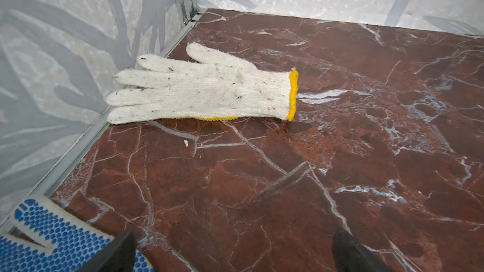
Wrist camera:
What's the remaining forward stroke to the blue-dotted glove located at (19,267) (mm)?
26 millimetres
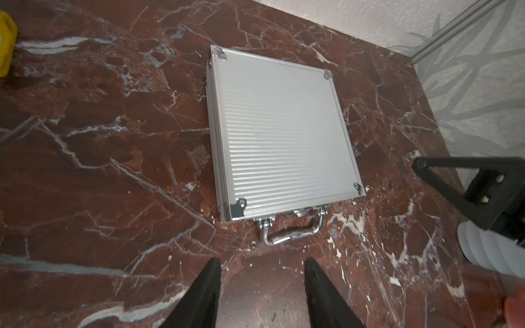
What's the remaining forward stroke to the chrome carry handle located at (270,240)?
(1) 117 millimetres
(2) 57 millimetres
(1)
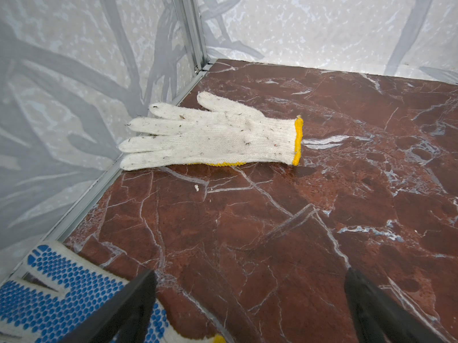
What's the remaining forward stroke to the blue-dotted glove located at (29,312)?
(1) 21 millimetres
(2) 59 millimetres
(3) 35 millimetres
(1)
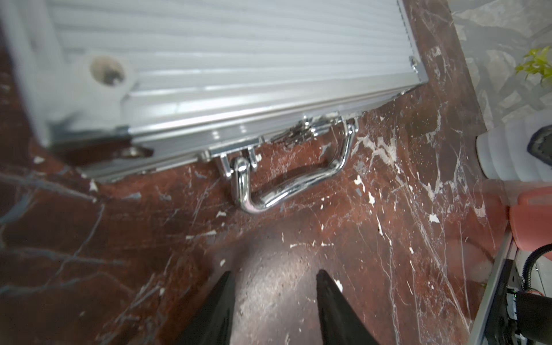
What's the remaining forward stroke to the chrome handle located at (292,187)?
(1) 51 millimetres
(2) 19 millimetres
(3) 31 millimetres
(1)
